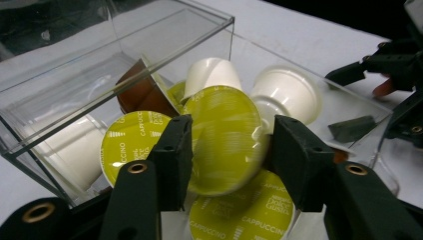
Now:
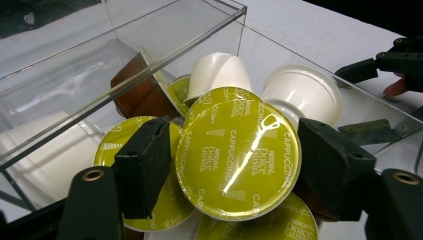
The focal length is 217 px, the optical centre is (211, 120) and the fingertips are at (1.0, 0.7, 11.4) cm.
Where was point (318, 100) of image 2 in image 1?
[300, 96]
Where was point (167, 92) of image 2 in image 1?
[165, 92]
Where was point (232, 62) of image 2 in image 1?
[223, 64]
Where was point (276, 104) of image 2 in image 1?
[262, 100]
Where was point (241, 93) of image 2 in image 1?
[229, 91]
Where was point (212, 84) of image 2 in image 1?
[205, 84]
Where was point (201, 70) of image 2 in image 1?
[195, 72]
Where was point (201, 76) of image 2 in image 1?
[195, 78]
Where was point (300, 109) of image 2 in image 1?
[283, 104]
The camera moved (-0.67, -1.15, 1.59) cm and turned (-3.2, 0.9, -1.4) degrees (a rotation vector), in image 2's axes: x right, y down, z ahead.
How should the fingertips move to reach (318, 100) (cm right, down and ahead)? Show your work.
In image 1: (300, 96)
Lens distortion: small
Without the rotation = (300, 96) rotated by (3.2, -0.9, 1.4) degrees = (297, 86)
Shift in x = 297 − 318 = -21 px
Pixels from centre = 297 − 211 = 86 px
Depth = (focal length × move right − pixels from centre × move ahead) ÷ shift = (217 × (-0.67) − 86 × 1.59) ÷ (-21) = (-145.39 − 136.74) ÷ (-21) = -282.13 ÷ (-21) = 13.4 cm
Right of the camera = (x − centre x) × depth ÷ focal length = (318 − 211) × 13.4 ÷ 217 = 6.6 cm
Down from the camera = (y − centre y) × depth ÷ focal length = (100 − 120) × 13.4 ÷ 217 = -1.2 cm
From the fingertips = (right, down, depth) − fingertips = (6.6, -1.2, 13.4) − (1.0, 0.7, 11.4) = (5.6, -1.9, 2.0) cm
Between the fingers? no
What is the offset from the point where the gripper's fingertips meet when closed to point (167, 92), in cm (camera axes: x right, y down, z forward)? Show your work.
In image 1: (165, 92)
Lens distortion: small
Without the rotation = (165, 92) rotated by (3.2, -0.9, 1.4) degrees = (162, 78)
Shift in y = 78 − 92 = -14 px
Pixels from centre = 78 − 120 = -42 px
Depth = (focal length × move down − pixels from centre × move ahead) ÷ shift = (217 × (-1.15) − (-42) × 1.59) ÷ (-14) = (-249.55 − (-66.78)) ÷ (-14) = -182.77 ÷ (-14) = 13.1 cm
Right of the camera = (x − centre x) × depth ÷ focal length = (167 − 211) × 13.1 ÷ 217 = -2.7 cm
Down from the camera = (y − centre y) × depth ÷ focal length = (92 − 120) × 13.1 ÷ 217 = -1.7 cm
From the fingertips = (right, down, depth) − fingertips = (-2.7, -1.7, 13.1) − (1.0, 0.7, 11.4) = (-3.7, -2.4, 1.7) cm
Between the fingers? no
